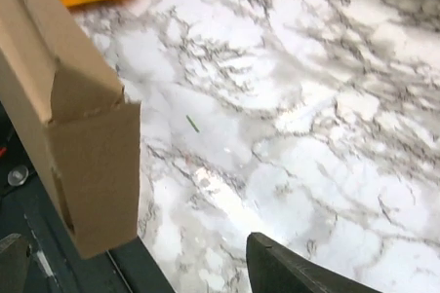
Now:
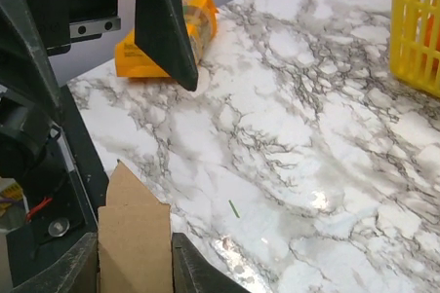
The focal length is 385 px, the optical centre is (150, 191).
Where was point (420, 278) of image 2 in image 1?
[382, 158]
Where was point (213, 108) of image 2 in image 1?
[158, 24]
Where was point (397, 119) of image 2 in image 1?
[348, 1]
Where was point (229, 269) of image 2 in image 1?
[195, 184]
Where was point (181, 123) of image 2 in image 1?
[128, 46]
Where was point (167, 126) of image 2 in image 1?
[113, 51]
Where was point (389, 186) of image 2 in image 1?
[346, 72]
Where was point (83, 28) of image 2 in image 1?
out of view
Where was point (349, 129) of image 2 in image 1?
[301, 21]
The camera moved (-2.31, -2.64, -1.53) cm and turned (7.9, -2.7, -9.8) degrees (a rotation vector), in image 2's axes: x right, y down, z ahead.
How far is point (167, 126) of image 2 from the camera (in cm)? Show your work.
Match in image 1: (113, 51)
Lens distortion: small
With the camera's turn undone = (113, 51) rotated by (-7.9, 2.7, 9.8) degrees = (151, 106)
Disparity in y = 106 − 126 = -20 px
Pixels from centre = 106 − 191 = -85 px
Depth = (focal length × move down − pixels from centre × move ahead) ÷ disparity = (385 × (-2.64) − (-85) × (-1.53)) ÷ (-20) = (-1016.4 − 130.05) ÷ (-20) = -1146.45 ÷ (-20) = 57.3 cm
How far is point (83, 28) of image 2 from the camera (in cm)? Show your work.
Match in image 1: out of view, so can't triangulate
Depth by eye ≈ 26.1 cm
